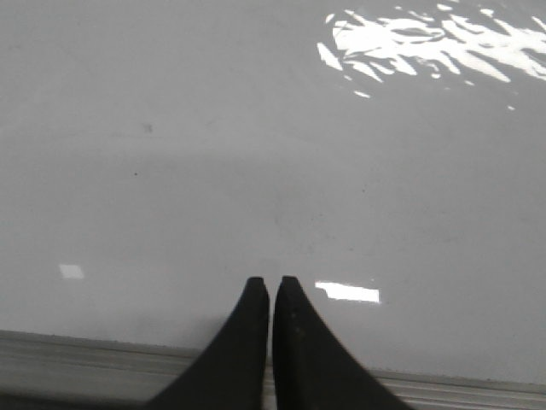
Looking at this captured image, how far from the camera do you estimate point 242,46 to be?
161 millimetres

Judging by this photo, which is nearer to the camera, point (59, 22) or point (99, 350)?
point (99, 350)

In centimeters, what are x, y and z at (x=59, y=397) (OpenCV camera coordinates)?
(-6.9, 6.8, 13.8)

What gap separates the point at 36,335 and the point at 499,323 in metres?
0.160

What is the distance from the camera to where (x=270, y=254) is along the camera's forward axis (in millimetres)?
151

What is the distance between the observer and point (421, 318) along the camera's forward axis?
0.146 metres

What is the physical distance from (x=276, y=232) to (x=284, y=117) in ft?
0.141

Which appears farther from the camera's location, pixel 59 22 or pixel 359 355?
pixel 59 22

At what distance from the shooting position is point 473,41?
0.164 meters

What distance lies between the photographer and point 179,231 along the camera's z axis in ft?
0.506

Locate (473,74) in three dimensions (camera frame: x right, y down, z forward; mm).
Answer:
(76, -43, 161)

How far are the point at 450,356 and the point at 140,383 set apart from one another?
104mm

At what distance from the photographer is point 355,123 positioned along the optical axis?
6.11 inches

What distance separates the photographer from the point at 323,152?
0.507 ft

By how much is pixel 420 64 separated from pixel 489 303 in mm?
90

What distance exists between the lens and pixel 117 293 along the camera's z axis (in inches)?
5.98

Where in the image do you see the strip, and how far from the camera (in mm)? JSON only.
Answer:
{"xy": [86, 363], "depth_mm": 143}
